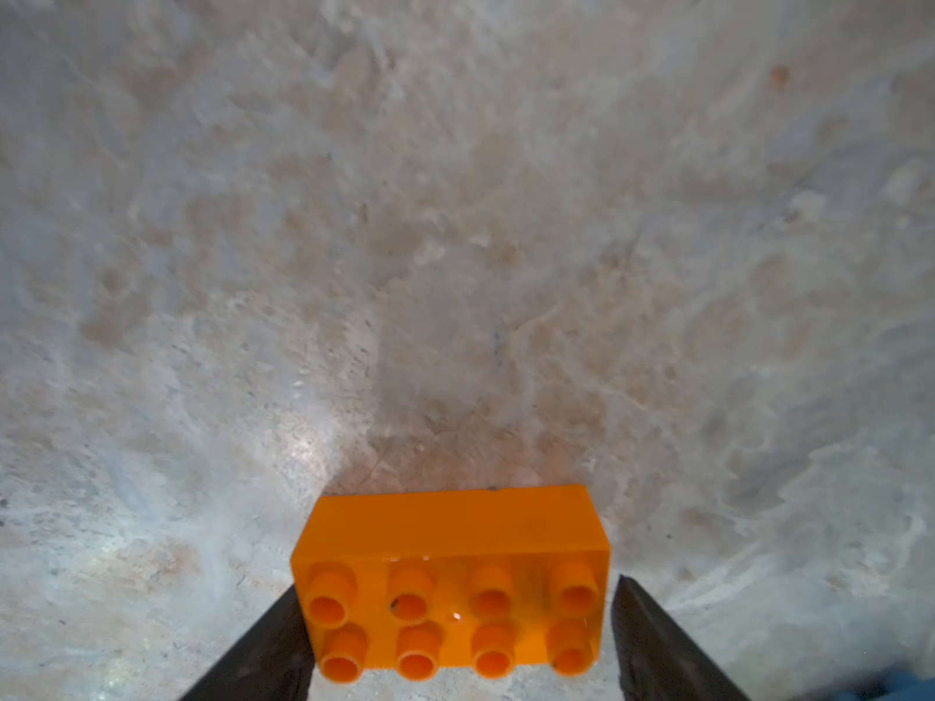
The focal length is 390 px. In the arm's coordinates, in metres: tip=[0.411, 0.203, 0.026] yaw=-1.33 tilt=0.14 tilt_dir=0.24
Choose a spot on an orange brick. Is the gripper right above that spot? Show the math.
Orange brick: pixel (449, 583)
Going straight down, the gripper lands at: (461, 595)
Gap right in the picture ≈ -0.002 m
Gap up in the picture ≈ 0.015 m
Picture right, in the arm's axes = (cos(yaw), sin(yaw)) = (cos(-1.33), sin(-1.33)) = (0.238, -0.971)
Picture up, in the arm's axes = (-sin(yaw), cos(yaw)) = (0.971, 0.238)
Move = gap right · picture right + gap up · picture up = -0.002 · (0.238, -0.971) + 0.015 · (0.971, 0.238) = (0.014, 0.006) m
Goal = tip + move = (0.411, 0.203) + (0.014, 0.006) = (0.425, 0.209) m
Length of the move = √(0.014² + 0.006²) = 0.015 m
Lined up (within 0.02 m)? 0.015 < 0.02, so yes
